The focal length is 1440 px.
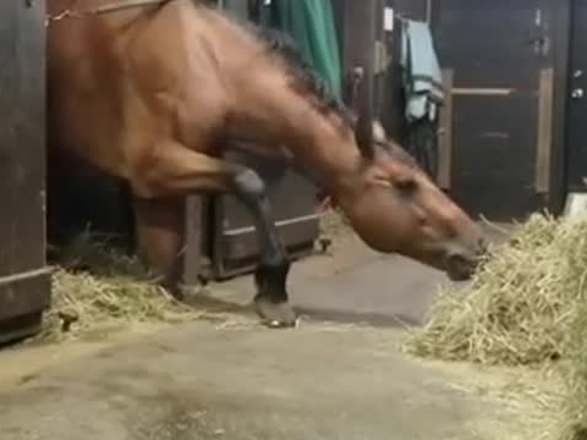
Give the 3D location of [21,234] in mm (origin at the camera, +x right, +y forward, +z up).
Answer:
(-759, 3995, -39)

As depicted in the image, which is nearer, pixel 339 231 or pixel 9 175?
pixel 9 175

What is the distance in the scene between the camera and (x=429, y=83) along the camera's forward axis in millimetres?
8574

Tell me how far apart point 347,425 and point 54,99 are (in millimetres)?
2277

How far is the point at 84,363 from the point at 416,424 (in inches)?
40.7

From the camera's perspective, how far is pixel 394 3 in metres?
8.69

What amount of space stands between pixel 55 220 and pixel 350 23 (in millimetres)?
3075

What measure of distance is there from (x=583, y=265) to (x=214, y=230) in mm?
3186

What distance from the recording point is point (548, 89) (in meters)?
8.93

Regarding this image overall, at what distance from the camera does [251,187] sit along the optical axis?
467 cm

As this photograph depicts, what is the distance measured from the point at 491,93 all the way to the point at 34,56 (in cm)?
545

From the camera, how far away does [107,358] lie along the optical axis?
3801 mm

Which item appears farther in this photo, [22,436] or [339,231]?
[339,231]

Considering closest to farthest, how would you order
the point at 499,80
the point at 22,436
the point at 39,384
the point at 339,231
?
1. the point at 22,436
2. the point at 39,384
3. the point at 339,231
4. the point at 499,80

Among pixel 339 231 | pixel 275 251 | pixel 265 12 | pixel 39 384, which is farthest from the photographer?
pixel 339 231

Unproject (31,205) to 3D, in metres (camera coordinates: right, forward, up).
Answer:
(-0.74, 4.05, 0.04)

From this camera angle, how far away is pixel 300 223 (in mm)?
6349

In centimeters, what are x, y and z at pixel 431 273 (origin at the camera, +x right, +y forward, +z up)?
(57, 600, -22)

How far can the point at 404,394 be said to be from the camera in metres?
3.40

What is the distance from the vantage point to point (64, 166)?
16.9 ft

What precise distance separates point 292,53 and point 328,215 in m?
2.60

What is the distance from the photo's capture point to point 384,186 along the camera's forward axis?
487 centimetres

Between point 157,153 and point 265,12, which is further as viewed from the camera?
point 265,12
